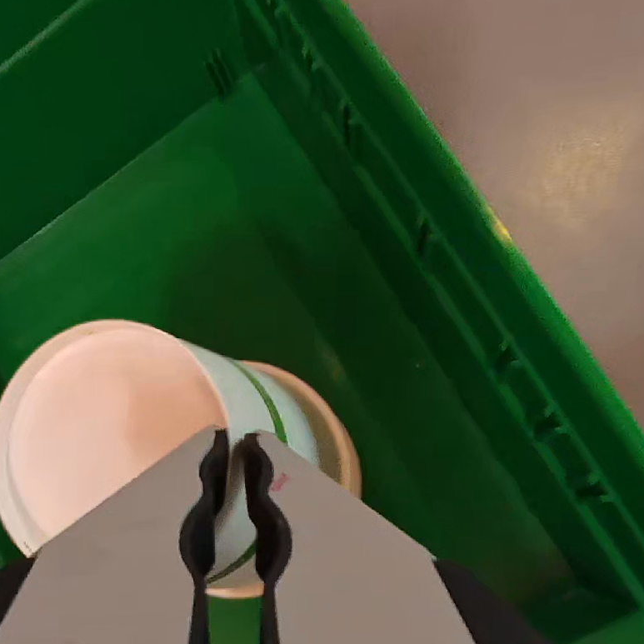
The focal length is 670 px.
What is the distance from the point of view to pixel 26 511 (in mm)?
146

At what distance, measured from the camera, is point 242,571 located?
15.1cm

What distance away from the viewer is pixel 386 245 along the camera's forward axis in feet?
0.898

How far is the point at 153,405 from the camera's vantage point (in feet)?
0.488

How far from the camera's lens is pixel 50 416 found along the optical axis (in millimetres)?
152
